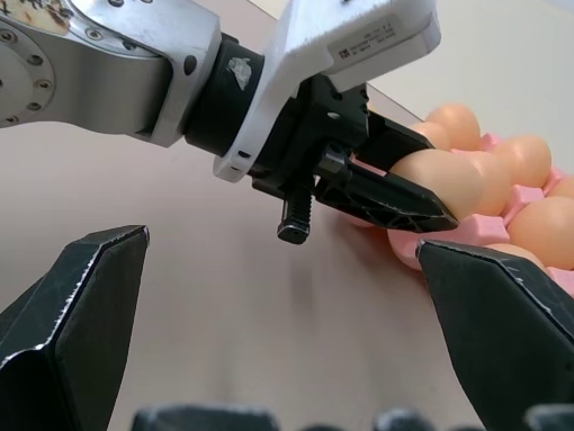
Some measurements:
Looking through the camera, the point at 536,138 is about 299 millimetres away.
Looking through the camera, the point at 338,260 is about 273 millimetres away.
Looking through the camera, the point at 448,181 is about 228 millimetres away.
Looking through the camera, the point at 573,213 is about 247 millimetres away.
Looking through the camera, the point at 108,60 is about 153 millimetres away.
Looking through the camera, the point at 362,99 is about 195 millimetres away.
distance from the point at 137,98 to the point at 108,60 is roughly 20 millimetres
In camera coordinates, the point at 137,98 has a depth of 170 millimetres.
